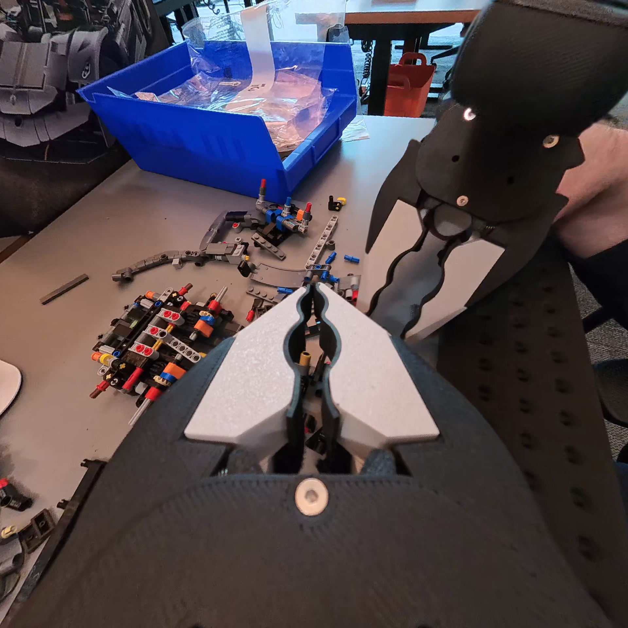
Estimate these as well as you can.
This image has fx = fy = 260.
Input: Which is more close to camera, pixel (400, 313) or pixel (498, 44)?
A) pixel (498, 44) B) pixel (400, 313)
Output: A
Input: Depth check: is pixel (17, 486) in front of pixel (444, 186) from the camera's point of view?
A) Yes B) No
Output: B
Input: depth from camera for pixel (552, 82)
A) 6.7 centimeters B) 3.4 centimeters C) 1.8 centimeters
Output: A
